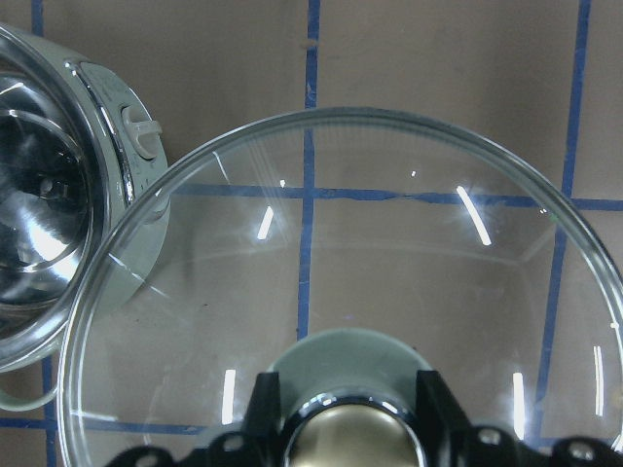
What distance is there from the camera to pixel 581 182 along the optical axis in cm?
40.9

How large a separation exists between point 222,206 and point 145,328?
14.6 cm

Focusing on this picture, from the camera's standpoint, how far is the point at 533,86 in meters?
0.398

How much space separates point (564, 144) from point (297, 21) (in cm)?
26.2

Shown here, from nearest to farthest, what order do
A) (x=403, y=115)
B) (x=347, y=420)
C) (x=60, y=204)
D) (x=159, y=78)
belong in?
(x=347, y=420) → (x=403, y=115) → (x=60, y=204) → (x=159, y=78)

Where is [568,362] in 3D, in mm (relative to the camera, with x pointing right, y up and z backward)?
(243, -127, -432)

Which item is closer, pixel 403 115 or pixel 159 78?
pixel 403 115

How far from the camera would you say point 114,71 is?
397 millimetres

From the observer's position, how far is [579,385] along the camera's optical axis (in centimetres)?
43.5

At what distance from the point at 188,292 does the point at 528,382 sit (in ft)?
1.099

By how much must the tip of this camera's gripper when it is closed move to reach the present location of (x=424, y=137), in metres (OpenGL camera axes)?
(0.037, 0.101, -0.040)

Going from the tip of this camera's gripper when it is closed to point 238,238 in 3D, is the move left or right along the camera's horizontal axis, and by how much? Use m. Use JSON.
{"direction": "left", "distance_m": 0.075}

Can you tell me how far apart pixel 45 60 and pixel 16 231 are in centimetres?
16.7

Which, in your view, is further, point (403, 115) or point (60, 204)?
point (60, 204)

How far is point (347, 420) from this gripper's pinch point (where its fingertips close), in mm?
32

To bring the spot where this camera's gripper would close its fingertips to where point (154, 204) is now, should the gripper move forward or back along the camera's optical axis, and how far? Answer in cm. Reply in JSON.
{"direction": "forward", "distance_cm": 3.8}

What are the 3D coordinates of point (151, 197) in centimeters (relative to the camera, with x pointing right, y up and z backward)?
(-7.2, 1.5, -19.6)

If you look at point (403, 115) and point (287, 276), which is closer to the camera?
point (403, 115)

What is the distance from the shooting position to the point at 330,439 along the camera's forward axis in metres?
0.127

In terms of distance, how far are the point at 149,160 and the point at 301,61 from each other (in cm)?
16.1

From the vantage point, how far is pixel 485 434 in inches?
4.38

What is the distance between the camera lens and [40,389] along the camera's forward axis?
43.9cm

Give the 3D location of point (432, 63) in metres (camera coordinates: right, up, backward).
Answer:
(0.102, 0.147, -0.396)

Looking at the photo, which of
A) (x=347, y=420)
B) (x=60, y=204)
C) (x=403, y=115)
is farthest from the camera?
(x=60, y=204)

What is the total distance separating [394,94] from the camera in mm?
400

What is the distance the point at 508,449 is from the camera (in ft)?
0.348
